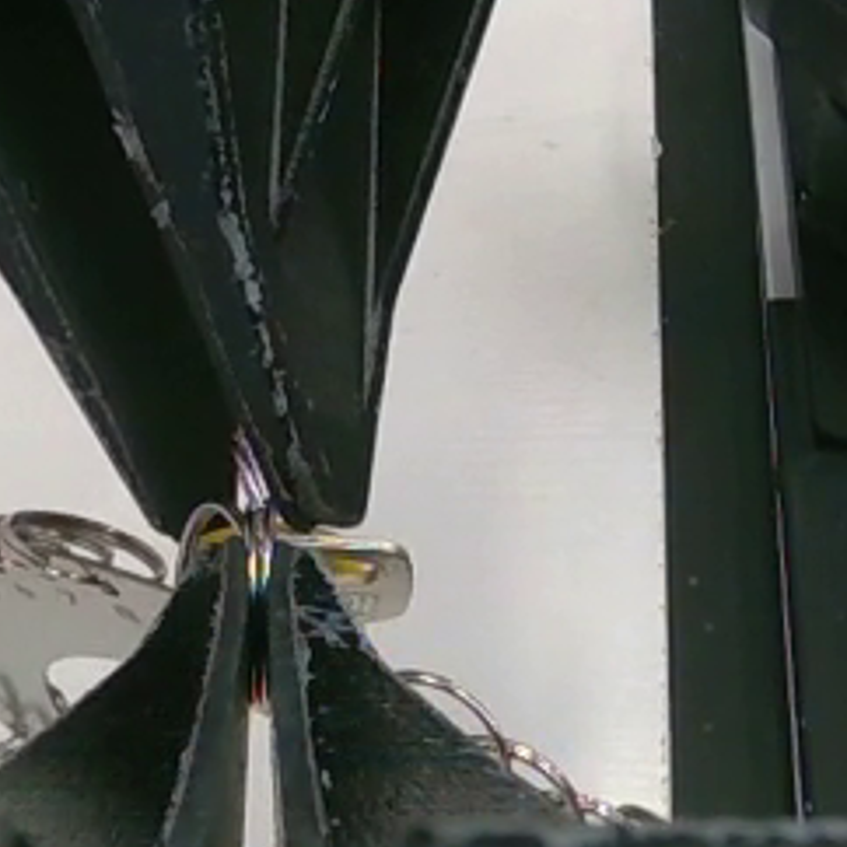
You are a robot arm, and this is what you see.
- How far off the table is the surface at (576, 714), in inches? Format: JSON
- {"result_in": 0.0}
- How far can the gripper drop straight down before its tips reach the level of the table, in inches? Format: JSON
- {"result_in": 11.0}
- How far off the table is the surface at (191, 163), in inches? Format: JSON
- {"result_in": 12.1}
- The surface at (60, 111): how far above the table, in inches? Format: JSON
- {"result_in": 12.1}
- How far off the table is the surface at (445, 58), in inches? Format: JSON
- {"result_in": 11.3}
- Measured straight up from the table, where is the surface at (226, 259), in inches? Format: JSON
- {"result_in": 11.8}
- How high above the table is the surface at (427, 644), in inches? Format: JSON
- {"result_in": 0.0}
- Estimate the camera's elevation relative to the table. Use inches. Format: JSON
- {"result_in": 16.1}
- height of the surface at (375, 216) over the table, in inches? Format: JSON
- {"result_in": 11.2}
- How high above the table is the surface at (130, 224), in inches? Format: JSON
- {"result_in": 11.7}
